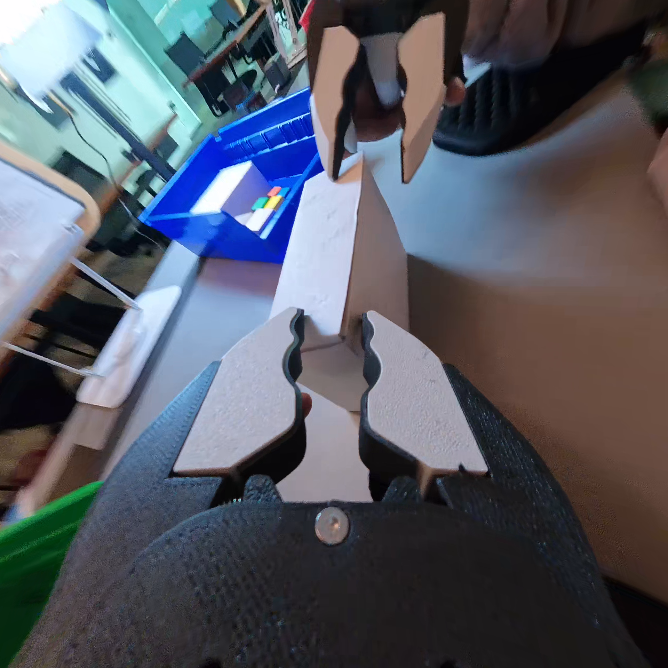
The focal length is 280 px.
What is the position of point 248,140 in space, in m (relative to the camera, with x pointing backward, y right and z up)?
(-0.477, -0.146, 0.330)

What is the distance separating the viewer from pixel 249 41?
2.489 meters

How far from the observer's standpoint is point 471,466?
0.064 m

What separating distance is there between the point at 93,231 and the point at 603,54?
638 mm

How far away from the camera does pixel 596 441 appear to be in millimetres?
147

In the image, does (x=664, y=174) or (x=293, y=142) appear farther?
(x=293, y=142)

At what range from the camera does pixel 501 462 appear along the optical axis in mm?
65

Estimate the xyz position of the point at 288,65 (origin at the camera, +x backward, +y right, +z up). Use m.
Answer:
(-0.913, -0.149, 0.873)

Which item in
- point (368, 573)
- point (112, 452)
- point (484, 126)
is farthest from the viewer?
point (112, 452)

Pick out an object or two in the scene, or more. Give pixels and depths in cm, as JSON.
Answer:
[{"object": "mailer box", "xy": [325, 253], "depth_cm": 16.4}]

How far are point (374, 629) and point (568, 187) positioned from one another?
30.6 centimetres

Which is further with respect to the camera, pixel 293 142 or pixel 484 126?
pixel 293 142

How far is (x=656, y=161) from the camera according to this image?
188 millimetres

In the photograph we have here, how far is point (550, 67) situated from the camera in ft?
0.896

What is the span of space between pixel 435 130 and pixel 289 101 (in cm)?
20.5

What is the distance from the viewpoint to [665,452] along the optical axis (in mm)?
133

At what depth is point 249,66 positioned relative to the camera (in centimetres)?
351.4

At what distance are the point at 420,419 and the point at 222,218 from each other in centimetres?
32.2
